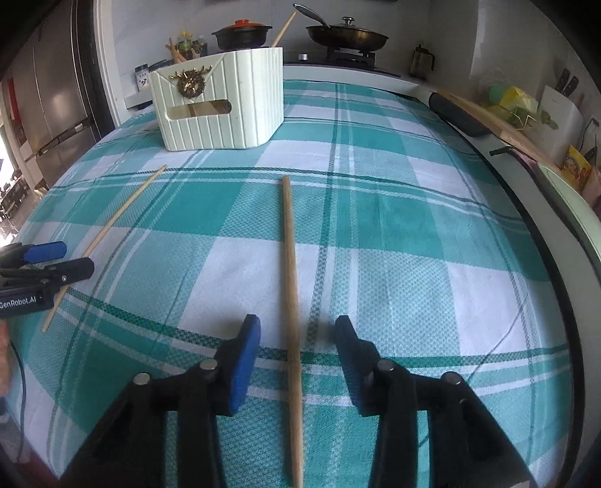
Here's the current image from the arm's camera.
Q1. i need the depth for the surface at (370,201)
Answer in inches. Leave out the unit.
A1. 7.5

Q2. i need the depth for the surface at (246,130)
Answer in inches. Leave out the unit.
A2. 9.1

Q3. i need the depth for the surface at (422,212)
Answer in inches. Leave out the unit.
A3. 7.3

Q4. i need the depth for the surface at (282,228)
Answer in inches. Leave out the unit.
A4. 6.7

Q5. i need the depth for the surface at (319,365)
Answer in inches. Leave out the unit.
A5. 4.4

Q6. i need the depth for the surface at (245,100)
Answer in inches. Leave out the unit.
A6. 7.9

